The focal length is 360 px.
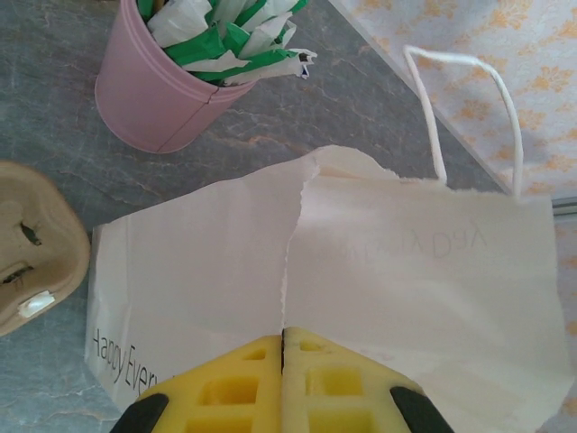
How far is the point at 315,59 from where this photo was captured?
497mm

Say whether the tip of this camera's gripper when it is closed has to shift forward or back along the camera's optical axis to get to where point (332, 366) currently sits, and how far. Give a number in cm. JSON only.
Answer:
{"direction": "back", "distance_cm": 2.3}

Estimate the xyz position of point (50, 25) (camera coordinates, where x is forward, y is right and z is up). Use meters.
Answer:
(0.315, -0.210, 0.172)

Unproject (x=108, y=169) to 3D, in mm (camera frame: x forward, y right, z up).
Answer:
(328, -163, 45)

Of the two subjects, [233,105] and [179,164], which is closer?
[179,164]

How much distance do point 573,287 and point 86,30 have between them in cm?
92.9

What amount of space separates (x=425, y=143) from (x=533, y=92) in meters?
0.194

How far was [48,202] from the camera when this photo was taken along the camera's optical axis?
0.801 ft

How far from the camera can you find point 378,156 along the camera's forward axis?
0.546 meters

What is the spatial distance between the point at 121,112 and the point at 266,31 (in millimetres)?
181

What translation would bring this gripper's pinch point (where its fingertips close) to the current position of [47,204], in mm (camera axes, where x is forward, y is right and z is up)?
(151, -166, 44)

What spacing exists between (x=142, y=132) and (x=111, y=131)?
0.047 meters

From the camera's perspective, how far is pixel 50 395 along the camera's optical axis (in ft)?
0.924

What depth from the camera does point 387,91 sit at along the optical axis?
58.1 cm

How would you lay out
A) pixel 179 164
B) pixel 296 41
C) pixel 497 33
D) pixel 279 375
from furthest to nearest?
pixel 497 33
pixel 296 41
pixel 179 164
pixel 279 375

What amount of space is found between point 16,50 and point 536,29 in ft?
2.104

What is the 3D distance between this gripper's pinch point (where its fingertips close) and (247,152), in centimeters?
34.2

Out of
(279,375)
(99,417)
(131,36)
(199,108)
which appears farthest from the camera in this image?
(99,417)

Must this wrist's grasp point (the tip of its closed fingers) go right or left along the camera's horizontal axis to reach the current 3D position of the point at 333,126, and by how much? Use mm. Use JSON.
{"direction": "right", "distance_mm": 68}

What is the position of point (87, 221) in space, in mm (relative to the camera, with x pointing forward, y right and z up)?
(313, -175, -4)

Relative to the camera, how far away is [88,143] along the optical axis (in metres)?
0.321

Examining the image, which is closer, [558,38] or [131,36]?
[131,36]

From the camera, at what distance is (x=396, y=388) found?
0.062m

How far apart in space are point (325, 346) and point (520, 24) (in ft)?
2.049

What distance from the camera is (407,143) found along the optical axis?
593 mm

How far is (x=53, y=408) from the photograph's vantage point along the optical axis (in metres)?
0.282

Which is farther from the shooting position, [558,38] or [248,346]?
[558,38]
